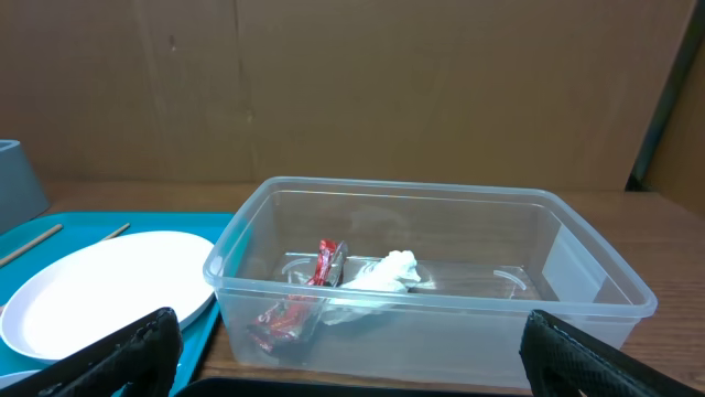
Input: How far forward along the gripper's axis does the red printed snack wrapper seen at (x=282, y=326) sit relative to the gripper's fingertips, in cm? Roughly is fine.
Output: 13 cm
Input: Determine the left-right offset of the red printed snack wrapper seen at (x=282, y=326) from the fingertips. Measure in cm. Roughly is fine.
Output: Left 5 cm
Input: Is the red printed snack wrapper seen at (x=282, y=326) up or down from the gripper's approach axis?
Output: Down
